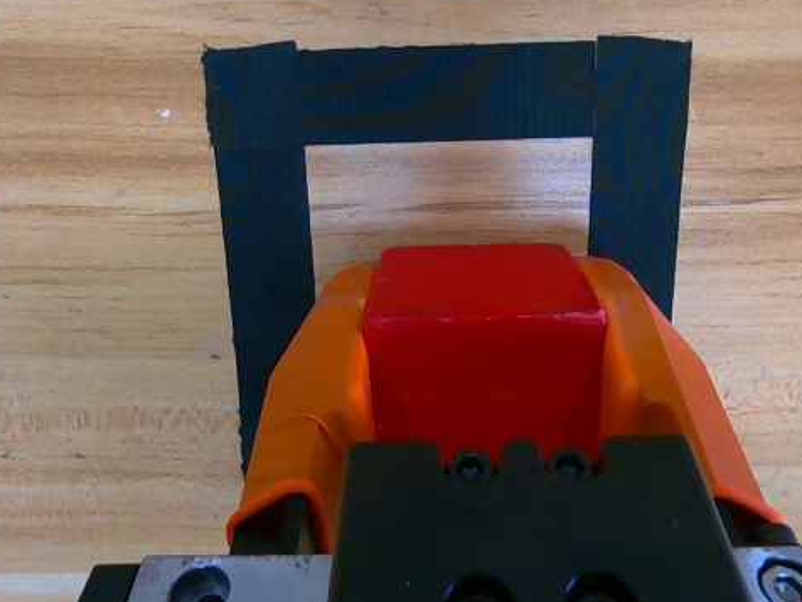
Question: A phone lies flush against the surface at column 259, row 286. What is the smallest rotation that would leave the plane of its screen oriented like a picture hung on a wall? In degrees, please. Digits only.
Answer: 90

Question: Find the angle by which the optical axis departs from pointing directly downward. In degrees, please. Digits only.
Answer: 19

